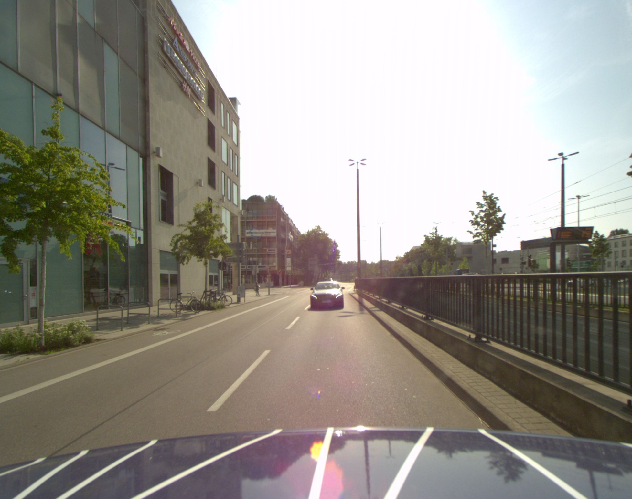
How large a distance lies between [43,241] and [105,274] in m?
7.61

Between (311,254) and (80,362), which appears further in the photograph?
(311,254)

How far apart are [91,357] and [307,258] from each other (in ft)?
229

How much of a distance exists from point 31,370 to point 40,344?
1.42 metres

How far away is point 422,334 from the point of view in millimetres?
6297

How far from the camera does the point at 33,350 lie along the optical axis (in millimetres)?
7397

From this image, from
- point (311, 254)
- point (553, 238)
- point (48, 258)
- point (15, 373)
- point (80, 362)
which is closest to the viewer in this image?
point (15, 373)

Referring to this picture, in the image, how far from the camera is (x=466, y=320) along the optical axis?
451 cm

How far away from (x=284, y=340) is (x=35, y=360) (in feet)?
19.1

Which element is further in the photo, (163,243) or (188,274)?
(188,274)

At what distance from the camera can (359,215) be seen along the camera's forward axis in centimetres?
3370

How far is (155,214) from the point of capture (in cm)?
1964

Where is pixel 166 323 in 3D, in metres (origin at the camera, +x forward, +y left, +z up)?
(12.58, 6.29, -3.18)

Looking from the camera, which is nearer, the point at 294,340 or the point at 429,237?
the point at 294,340

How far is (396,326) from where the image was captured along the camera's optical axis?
335 inches

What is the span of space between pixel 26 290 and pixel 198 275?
516 inches

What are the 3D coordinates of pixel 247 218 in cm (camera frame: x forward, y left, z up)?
(7355, 1626, 718)

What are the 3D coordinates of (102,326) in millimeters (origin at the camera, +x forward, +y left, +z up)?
(11752, 8306, -3065)

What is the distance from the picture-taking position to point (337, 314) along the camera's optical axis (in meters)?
13.6

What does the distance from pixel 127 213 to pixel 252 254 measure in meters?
57.3

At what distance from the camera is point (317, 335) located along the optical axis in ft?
28.5

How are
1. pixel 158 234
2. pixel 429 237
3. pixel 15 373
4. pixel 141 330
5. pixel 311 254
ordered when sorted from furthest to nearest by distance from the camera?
pixel 311 254, pixel 429 237, pixel 158 234, pixel 141 330, pixel 15 373

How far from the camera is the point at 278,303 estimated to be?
72.7ft
